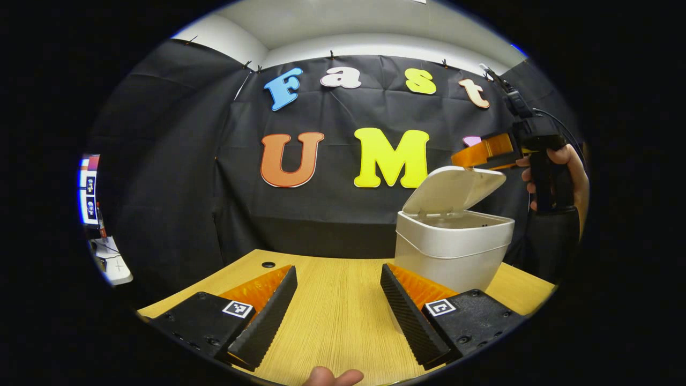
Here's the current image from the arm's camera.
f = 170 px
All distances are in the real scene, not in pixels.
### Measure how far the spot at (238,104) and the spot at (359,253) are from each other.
about 40.3 inches

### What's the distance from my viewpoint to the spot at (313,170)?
about 27.2 inches

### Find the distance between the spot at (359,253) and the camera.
about 26.0 inches

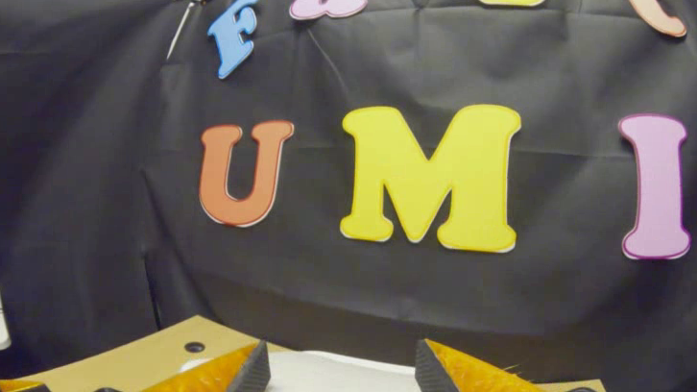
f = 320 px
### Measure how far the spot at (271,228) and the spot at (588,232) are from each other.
about 26.9 inches

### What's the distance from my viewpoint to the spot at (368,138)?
about 24.4 inches

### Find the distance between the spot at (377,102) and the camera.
about 24.1 inches

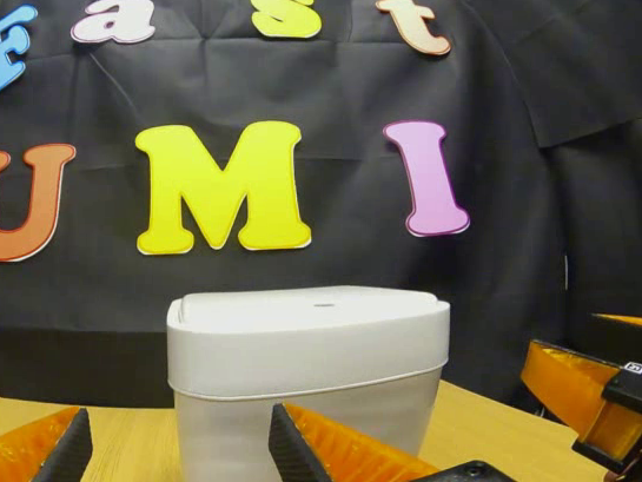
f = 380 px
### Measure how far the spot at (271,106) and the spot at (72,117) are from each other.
about 16.8 inches

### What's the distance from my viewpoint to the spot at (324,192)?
about 28.9 inches

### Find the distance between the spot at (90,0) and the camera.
about 26.2 inches

